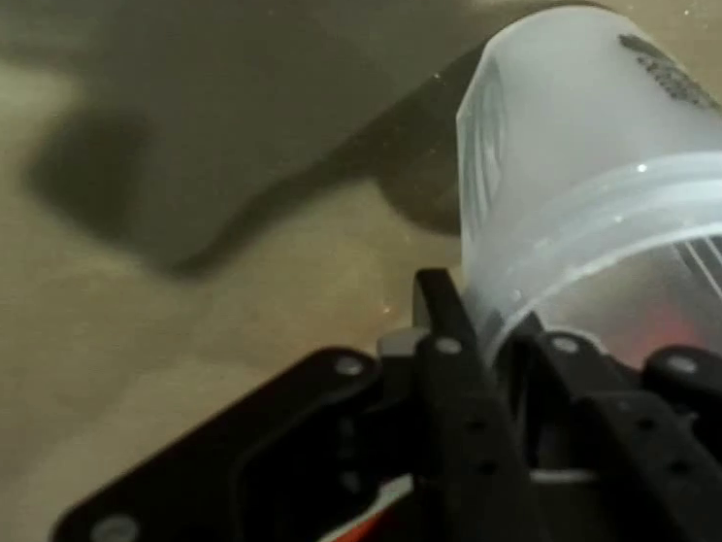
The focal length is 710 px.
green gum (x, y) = green gum not found
front-most of point (394, 306), point (325, 134) = point (325, 134)
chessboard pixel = no chessboard in this image
point (346, 202) z-depth (inches) = 11.0
cup in frame = YES
